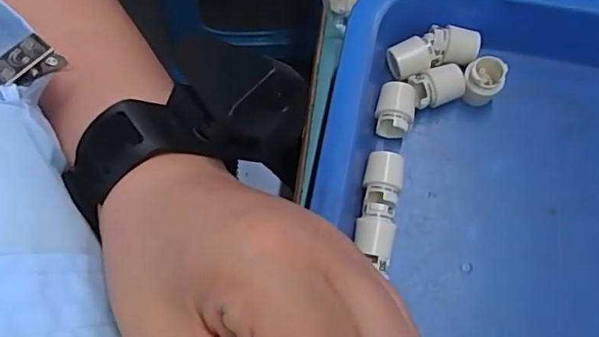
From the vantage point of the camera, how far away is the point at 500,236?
28.3 cm

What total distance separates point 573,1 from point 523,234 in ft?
0.42

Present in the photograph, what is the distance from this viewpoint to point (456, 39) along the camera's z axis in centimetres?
30.1

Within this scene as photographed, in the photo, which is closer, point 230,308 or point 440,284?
point 230,308

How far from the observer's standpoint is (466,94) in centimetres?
30.3

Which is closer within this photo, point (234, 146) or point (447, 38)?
point (234, 146)

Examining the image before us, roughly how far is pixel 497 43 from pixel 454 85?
1.67 inches

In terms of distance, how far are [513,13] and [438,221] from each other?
0.402ft

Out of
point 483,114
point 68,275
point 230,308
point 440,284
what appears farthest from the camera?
point 483,114

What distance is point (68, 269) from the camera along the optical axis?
0.17 meters

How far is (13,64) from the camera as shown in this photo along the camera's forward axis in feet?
0.60

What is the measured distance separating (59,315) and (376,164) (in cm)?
17.3

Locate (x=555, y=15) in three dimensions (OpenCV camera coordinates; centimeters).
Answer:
(14.0, -8.4, 29.0)

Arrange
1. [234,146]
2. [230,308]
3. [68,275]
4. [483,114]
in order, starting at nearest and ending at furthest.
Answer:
[230,308]
[68,275]
[234,146]
[483,114]

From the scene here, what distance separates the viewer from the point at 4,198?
15.7cm

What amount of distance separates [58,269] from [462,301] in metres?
0.20

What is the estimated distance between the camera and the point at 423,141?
303 mm

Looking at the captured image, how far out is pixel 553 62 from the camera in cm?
31.4

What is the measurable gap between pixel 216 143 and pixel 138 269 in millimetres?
59

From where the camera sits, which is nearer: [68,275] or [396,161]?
[68,275]

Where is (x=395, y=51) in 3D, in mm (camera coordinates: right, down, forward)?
(54, -66, 299)

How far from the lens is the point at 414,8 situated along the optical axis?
0.30m

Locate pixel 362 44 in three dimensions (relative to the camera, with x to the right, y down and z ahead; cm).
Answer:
(3.4, -6.7, 28.6)
